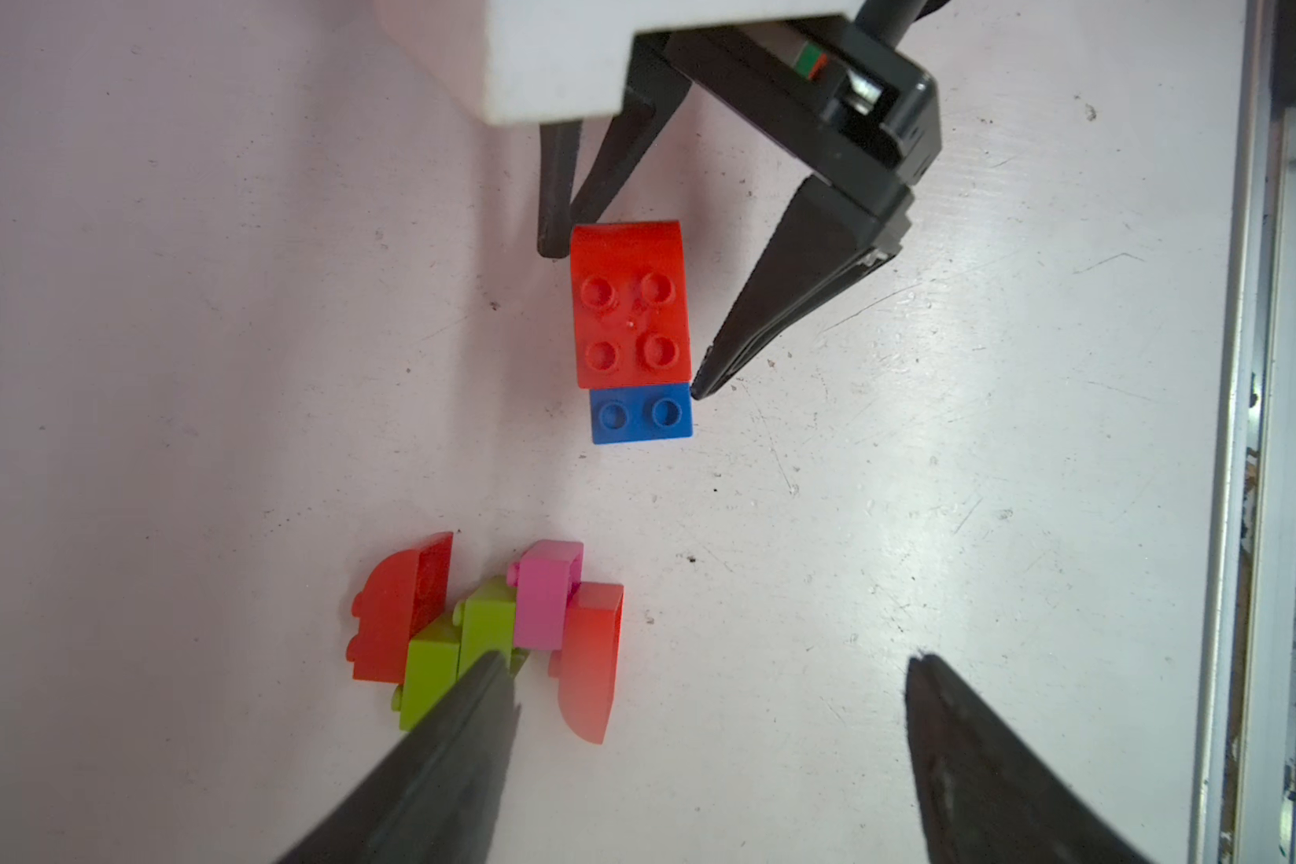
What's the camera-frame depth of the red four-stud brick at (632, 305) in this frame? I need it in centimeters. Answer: 16.7 centimeters
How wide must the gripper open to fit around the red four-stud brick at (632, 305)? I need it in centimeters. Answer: 3.6 centimeters
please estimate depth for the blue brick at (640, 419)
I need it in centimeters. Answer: 17.3 centimeters
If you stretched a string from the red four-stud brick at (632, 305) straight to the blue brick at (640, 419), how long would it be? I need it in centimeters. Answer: 3.5 centimeters
